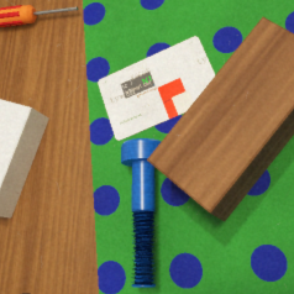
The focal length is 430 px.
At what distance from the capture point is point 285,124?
24.3 cm

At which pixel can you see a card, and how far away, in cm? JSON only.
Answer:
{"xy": [156, 88], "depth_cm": 32.7}

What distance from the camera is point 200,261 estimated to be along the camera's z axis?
0.291 metres

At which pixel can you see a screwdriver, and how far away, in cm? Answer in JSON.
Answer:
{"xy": [15, 15], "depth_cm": 36.5}

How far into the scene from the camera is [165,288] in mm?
293

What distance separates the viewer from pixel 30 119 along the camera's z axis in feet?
1.069

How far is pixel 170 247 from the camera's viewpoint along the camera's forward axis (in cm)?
29.8

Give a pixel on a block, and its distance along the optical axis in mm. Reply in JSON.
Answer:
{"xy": [243, 118], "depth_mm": 238}

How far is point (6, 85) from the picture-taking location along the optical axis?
370mm

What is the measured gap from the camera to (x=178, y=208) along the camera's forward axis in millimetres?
303

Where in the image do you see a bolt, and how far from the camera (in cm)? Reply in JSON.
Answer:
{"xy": [142, 206], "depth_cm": 28.6}

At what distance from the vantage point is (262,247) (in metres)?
0.282
